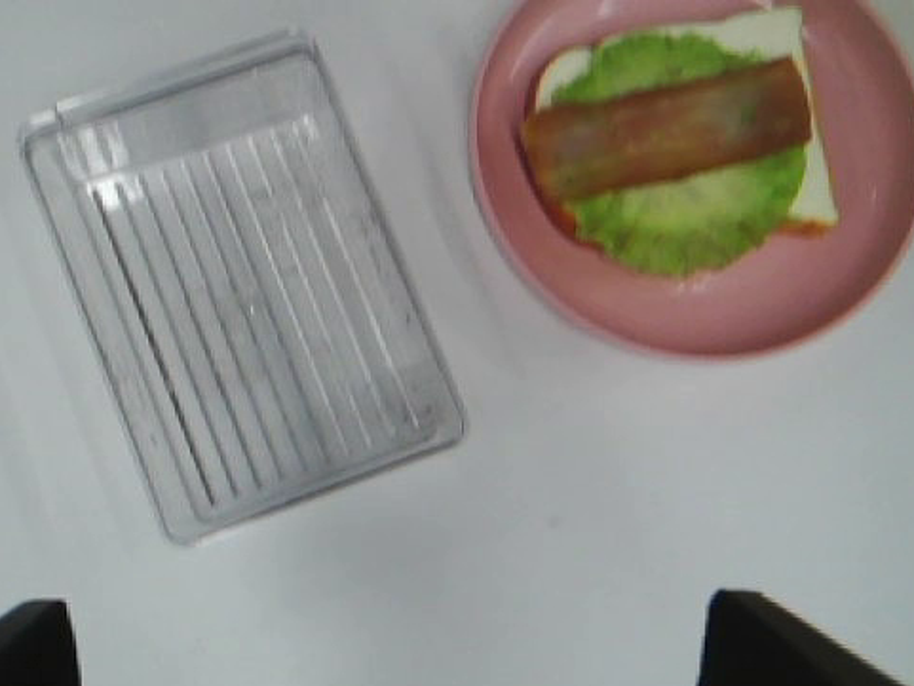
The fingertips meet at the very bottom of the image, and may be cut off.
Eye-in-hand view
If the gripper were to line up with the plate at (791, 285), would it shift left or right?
right
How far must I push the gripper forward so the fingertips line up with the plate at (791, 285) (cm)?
32.9 cm
